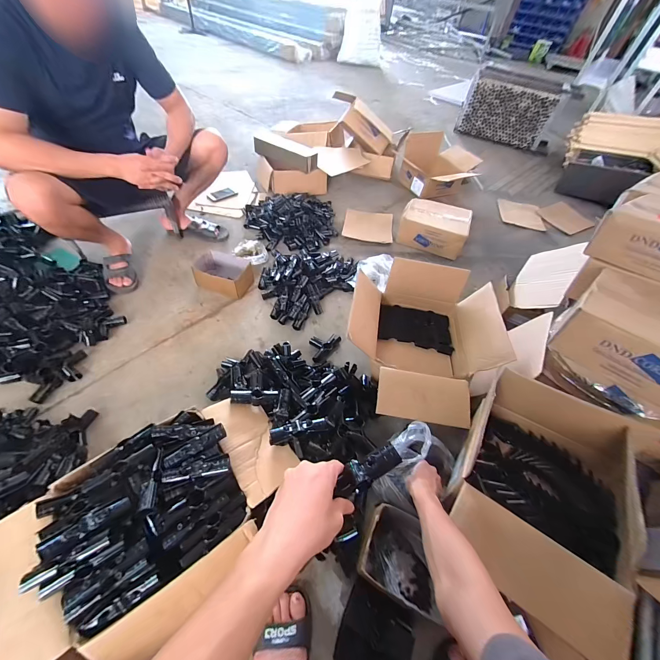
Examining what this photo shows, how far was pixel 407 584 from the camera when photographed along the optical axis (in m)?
0.645

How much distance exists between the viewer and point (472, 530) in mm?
580

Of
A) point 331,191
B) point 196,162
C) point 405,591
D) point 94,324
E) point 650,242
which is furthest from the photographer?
point 331,191

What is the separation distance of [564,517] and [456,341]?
1.755ft

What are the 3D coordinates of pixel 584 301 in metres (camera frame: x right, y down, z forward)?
(0.728, -0.082, 0.818)

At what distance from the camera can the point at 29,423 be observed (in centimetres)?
75.6

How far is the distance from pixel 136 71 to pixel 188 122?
7.48 inches

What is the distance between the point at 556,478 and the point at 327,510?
662mm

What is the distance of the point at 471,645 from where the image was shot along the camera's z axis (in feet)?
1.150

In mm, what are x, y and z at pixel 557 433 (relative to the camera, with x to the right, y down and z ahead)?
(568, 258, 716)

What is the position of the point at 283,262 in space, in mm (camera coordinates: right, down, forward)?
(-212, -305, 1296)

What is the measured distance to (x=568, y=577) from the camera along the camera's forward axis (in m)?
0.507

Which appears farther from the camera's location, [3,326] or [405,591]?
[3,326]

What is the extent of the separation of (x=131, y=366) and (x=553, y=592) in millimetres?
1164

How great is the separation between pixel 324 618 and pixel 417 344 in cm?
78.3

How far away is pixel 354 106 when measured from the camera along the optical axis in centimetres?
180.0

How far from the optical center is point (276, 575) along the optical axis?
0.866 ft

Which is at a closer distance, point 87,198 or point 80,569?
point 80,569

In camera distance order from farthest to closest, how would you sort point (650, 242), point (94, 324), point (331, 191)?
point (331, 191) → point (94, 324) → point (650, 242)

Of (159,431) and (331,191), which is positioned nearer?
(159,431)

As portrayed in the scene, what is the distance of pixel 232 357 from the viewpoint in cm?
98.1

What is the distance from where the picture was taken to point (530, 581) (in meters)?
0.517

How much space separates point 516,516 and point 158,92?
1.658 meters
